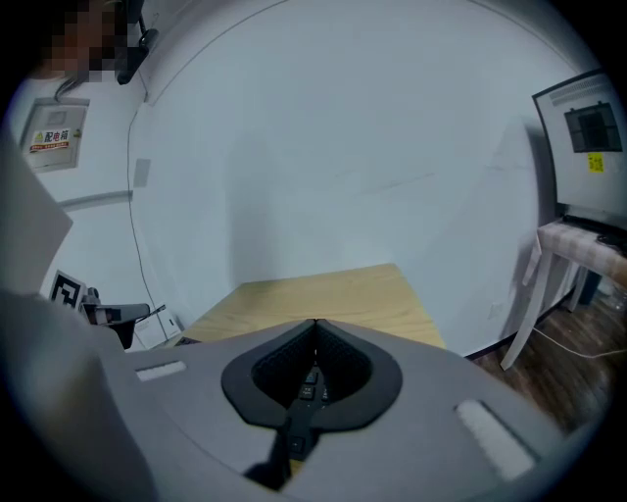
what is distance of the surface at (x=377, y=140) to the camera 33.4 cm
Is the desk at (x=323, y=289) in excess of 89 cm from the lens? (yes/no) No
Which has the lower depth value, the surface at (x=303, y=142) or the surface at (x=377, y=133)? The surface at (x=377, y=133)
